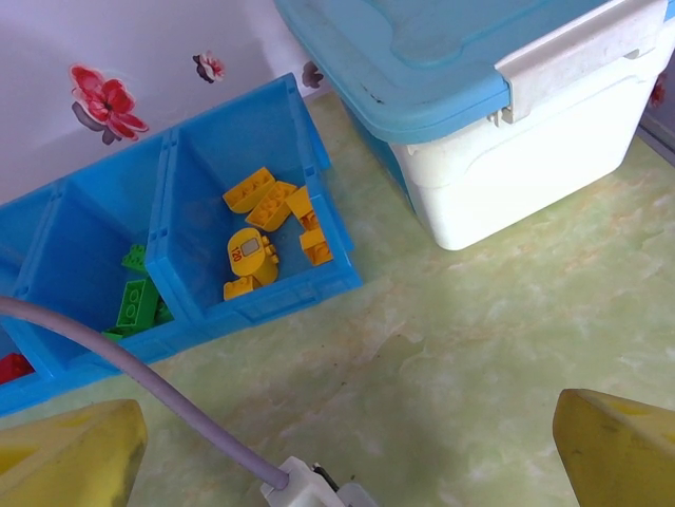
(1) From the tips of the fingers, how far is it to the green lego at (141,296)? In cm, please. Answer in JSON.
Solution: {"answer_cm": 38.1}
